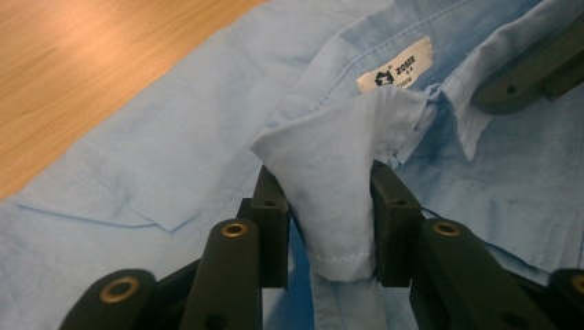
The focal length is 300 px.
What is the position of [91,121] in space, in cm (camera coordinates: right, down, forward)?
(-12.6, -2.7, 18.7)

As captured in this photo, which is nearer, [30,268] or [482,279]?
[482,279]

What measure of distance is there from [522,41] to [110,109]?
8.57 inches

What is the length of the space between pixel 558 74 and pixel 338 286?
0.314 ft

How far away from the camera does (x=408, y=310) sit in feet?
0.30

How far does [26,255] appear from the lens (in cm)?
13.9

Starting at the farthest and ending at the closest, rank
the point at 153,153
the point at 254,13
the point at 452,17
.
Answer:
the point at 254,13 → the point at 153,153 → the point at 452,17

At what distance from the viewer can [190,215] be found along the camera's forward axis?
5.74 inches

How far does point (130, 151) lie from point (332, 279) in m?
0.14

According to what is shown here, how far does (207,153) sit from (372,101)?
10.6cm

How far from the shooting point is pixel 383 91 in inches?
3.70

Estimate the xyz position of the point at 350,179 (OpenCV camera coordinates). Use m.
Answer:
(0.017, 0.004, 0.088)

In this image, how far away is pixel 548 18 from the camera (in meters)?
0.10

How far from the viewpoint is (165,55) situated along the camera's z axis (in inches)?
8.75

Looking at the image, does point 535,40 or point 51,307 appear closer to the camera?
point 535,40

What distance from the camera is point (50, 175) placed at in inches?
6.51

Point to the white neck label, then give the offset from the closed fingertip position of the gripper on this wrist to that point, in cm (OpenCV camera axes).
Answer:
[394,73], offset (3.0, -4.3, 0.5)

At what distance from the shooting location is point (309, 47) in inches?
8.26
